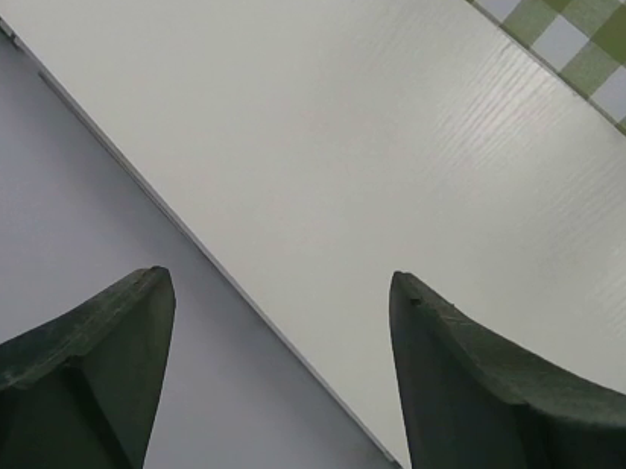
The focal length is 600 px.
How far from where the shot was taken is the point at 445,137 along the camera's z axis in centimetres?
41.9

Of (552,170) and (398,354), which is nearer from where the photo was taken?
(398,354)

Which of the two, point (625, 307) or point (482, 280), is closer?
point (625, 307)

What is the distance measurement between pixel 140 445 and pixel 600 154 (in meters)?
0.342

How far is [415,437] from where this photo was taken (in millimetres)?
113

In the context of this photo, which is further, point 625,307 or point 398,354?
point 625,307

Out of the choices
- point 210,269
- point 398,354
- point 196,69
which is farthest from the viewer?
point 210,269

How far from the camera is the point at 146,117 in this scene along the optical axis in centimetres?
55.9

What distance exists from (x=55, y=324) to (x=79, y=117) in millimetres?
595

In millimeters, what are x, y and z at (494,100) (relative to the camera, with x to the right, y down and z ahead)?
(120, -89, 395)

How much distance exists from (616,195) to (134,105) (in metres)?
0.419

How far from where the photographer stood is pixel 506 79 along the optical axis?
0.387m

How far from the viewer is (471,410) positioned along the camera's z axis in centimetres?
7.7

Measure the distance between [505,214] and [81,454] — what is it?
1.202ft

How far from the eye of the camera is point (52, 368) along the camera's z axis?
8.2 cm

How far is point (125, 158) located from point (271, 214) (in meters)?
0.182

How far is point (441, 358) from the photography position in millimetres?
93

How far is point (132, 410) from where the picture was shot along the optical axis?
0.377ft

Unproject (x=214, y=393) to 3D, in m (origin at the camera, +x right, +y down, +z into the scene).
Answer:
(-0.085, 0.137, 0.514)

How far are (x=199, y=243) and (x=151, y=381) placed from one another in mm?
450

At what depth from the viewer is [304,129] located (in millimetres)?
475

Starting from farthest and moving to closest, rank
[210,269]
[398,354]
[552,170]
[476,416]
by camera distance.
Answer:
[210,269] → [552,170] → [398,354] → [476,416]

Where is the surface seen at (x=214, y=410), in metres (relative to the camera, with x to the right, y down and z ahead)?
(-0.083, 0.148, 0.501)
